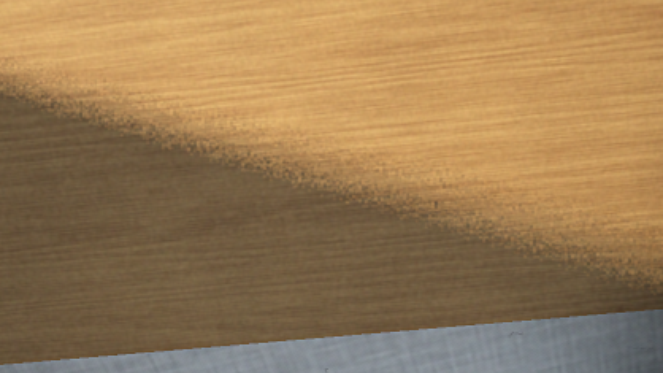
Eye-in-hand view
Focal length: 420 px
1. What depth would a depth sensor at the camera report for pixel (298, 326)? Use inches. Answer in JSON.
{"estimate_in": 4.0}
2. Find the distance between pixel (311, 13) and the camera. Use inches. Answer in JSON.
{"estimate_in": 3.3}
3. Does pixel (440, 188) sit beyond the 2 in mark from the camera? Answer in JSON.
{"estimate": true}
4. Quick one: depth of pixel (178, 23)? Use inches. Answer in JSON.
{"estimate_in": 3.3}
